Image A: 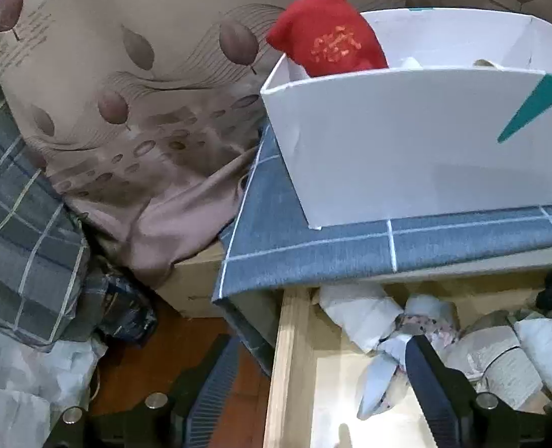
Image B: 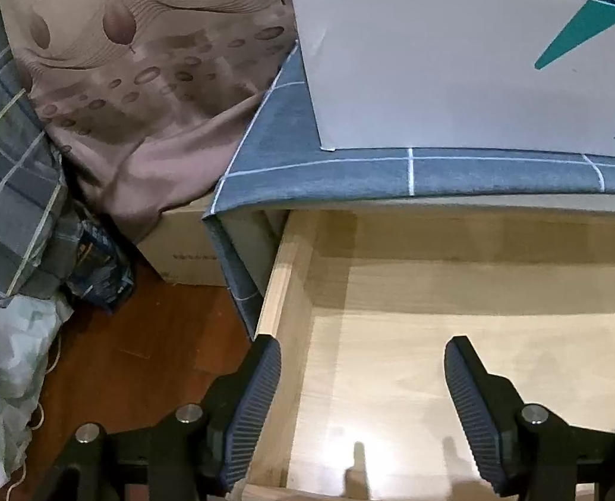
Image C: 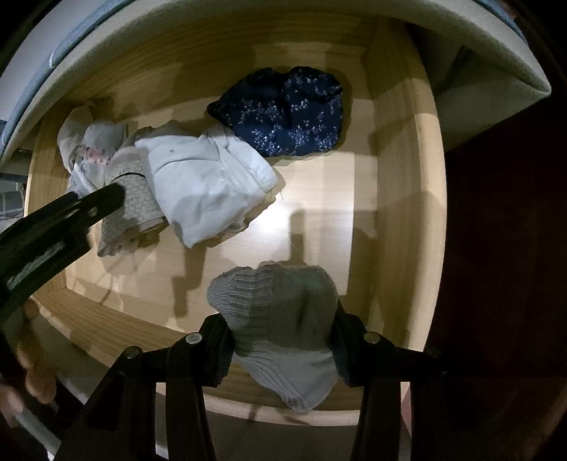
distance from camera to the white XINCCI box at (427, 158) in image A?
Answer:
The depth is 171 millimeters.
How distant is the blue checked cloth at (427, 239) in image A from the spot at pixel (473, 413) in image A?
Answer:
145 millimeters
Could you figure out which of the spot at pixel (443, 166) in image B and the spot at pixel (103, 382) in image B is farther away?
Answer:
It would be the spot at pixel (103, 382) in image B.
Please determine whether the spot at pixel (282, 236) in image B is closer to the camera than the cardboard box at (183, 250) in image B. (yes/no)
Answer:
Yes
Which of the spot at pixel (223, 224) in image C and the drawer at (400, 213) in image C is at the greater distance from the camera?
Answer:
The spot at pixel (223, 224) in image C, it's more distant.
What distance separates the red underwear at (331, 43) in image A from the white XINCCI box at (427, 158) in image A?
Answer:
100 millimeters or so.
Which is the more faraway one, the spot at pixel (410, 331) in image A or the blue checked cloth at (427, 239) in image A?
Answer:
The spot at pixel (410, 331) in image A is farther.
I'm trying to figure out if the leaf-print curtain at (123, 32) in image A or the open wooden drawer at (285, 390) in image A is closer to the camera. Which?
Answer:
The open wooden drawer, I think.
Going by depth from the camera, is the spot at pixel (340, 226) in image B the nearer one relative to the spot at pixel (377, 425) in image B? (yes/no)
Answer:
No
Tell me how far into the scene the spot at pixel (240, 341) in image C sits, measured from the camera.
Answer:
Roughly 89 millimeters.
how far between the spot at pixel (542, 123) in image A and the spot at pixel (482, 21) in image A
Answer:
Close to 227 millimeters.
